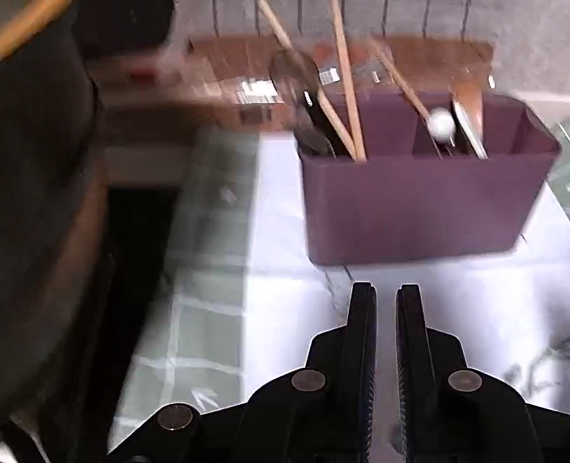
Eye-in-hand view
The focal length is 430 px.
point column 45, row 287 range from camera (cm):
16.2
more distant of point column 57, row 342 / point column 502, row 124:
point column 502, row 124
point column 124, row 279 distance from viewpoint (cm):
33.3
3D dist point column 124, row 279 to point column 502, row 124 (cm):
33.4
